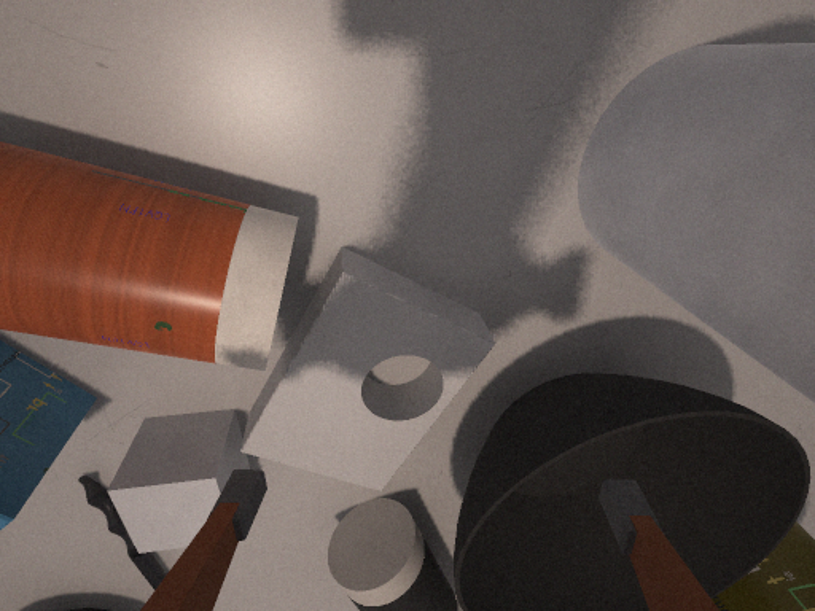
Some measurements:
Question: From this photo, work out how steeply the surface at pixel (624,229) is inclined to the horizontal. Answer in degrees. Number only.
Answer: 90

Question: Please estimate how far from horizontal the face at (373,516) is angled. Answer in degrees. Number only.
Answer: 90

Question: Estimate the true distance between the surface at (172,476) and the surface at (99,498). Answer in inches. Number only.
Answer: 2.8

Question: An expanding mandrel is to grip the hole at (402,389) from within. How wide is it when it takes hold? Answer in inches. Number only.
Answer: 1.3

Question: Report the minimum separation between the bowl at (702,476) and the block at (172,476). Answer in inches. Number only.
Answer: 3.6

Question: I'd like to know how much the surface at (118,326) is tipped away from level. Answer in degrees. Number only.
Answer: 15

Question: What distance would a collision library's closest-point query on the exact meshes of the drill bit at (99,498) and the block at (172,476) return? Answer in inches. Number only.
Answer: 1.1

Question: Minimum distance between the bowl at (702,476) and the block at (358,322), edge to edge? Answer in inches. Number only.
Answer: 1.0

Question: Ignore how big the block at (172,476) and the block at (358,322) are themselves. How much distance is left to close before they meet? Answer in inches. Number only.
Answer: 0.2

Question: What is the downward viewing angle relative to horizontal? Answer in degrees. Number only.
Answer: 60

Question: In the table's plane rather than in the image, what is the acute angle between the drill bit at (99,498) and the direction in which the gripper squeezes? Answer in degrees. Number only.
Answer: 84

